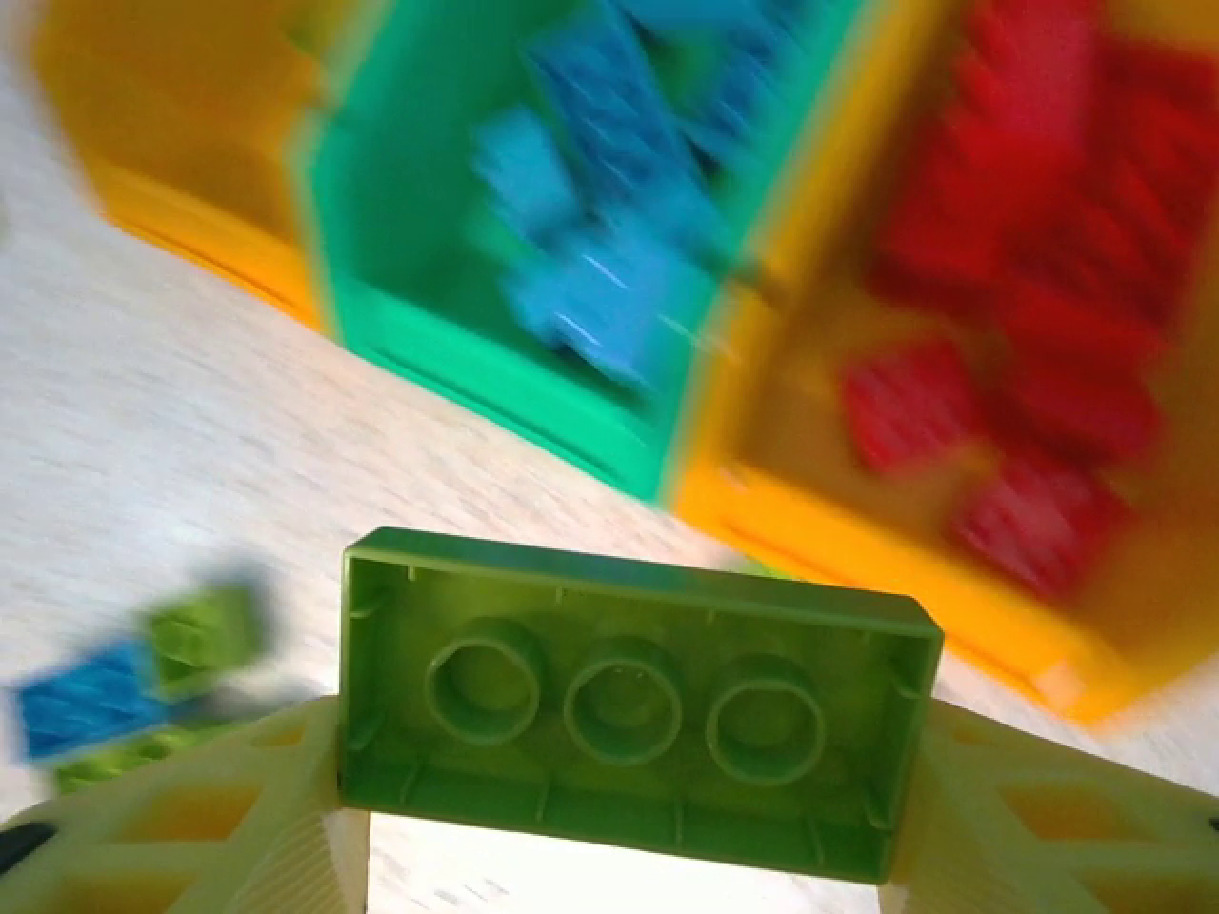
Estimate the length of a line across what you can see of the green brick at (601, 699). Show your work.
True span: about 6.2 cm
Endpoints: (344, 662), (915, 744)
Span in pixels = sqrt((915 - 344)^2 + (744 - 662)^2) = 577 px
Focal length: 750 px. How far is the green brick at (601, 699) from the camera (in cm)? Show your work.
Distance from the camera = focal length * true span / span in pixels = 750 * 6.2 / 577 = 8.1 cm
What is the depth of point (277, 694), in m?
0.269
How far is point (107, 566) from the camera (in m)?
0.294
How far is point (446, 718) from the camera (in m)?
0.083
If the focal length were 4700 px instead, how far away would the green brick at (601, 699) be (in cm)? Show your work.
Distance from the camera = focal length * true span / span in pixels = 4700 * 6.2 / 577 = 50.5 cm
